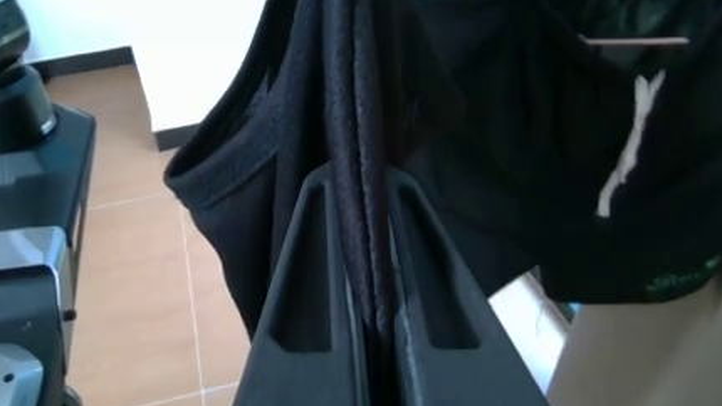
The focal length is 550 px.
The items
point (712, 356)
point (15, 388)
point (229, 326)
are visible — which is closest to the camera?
point (15, 388)

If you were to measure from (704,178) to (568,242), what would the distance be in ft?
0.510

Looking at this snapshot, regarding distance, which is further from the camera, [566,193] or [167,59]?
[167,59]

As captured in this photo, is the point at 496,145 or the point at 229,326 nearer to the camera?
the point at 496,145

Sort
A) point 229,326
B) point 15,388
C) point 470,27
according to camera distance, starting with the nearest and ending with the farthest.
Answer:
1. point 15,388
2. point 470,27
3. point 229,326

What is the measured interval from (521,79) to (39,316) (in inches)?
19.68

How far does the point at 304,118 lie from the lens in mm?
135

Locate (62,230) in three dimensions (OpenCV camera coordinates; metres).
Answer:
(-0.281, 0.026, 0.483)

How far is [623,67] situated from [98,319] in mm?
1384

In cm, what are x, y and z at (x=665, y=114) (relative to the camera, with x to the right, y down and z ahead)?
(29.2, -8.5, 54.1)

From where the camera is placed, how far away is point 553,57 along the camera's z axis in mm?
535

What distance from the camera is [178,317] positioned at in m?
1.420

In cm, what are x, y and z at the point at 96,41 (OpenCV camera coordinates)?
(-114.9, -70.4, 223.2)

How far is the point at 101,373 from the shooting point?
1288mm

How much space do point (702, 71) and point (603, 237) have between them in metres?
0.217

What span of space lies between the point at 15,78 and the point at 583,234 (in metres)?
0.651

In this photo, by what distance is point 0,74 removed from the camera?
19.79 inches

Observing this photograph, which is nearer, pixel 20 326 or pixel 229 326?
pixel 20 326

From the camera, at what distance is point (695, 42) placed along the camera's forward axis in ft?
1.615

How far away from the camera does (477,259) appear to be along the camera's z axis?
68.1 centimetres

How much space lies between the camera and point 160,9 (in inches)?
70.20

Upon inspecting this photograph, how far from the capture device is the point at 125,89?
2297mm

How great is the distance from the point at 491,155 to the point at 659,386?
546mm
